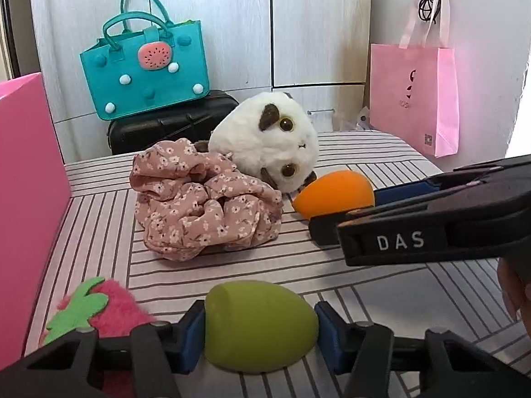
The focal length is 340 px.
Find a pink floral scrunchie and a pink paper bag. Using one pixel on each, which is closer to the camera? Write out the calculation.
Pink floral scrunchie: pixel (207, 208), depth: about 18.7 cm
Pink paper bag: pixel (415, 93), depth: about 73.3 cm
Compare the depths: 18.7 < 73.3
Closer: pink floral scrunchie
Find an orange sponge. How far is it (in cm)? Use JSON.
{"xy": [331, 198], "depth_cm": 21.2}
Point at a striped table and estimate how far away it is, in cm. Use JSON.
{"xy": [349, 276], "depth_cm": 19.3}
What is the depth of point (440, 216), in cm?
10.7
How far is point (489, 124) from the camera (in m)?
0.59
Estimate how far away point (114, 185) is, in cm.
27.6
